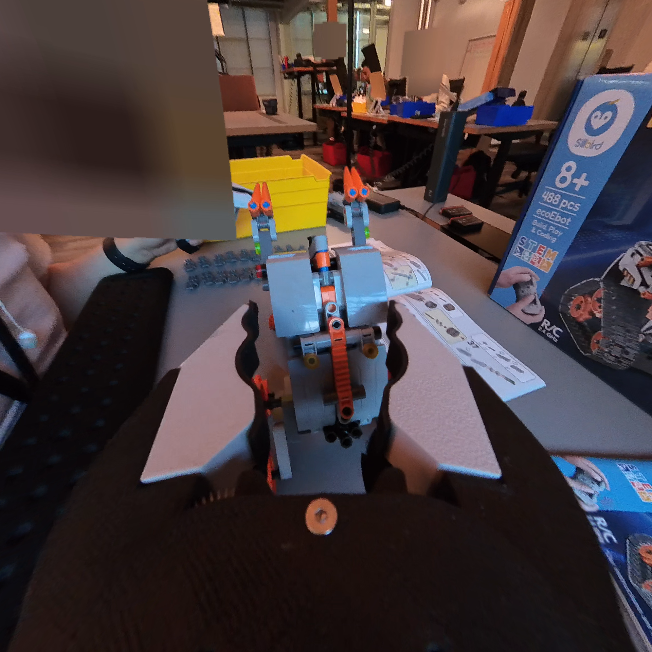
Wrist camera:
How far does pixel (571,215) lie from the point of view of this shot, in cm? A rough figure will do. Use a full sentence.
Pixel (571,215) has a depth from the camera of 26 centimetres.
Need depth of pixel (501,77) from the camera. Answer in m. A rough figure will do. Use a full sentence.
In this image, the depth of pixel (501,77) is roughly 2.64 metres.
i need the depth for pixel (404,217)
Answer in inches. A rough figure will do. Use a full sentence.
In this image, the depth of pixel (404,217) is roughly 24 inches.
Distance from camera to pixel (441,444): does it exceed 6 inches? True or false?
false
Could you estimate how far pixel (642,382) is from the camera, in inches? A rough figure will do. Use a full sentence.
The distance between the lens and pixel (642,382) is 9 inches.
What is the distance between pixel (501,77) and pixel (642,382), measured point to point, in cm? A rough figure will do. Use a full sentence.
The vector from pixel (501,77) to pixel (642,382) has a length of 371 centimetres.
